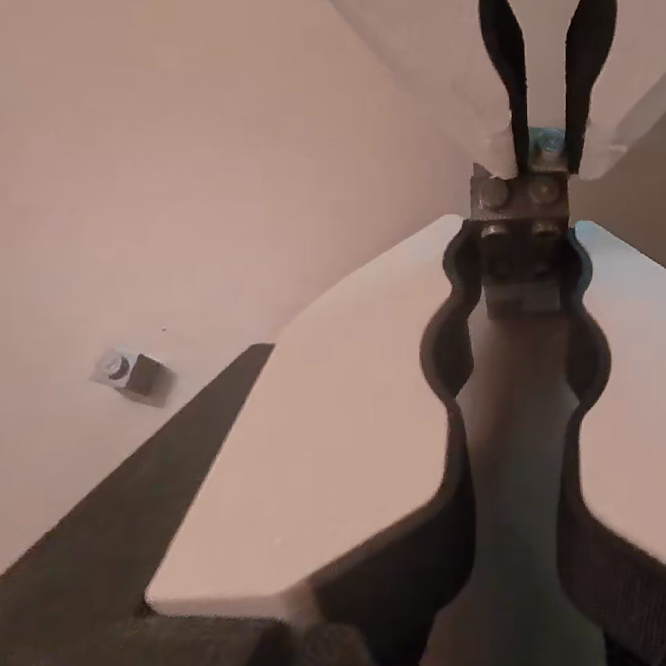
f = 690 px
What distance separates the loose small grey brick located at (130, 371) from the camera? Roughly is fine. 16 cm
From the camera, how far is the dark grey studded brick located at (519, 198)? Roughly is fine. 11 cm
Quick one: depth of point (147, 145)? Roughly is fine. 19 cm
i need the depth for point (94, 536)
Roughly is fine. 8 cm
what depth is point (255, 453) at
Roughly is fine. 8 cm
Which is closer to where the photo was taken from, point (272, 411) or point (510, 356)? point (272, 411)
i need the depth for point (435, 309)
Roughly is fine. 10 cm
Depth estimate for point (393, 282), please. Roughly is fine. 11 cm
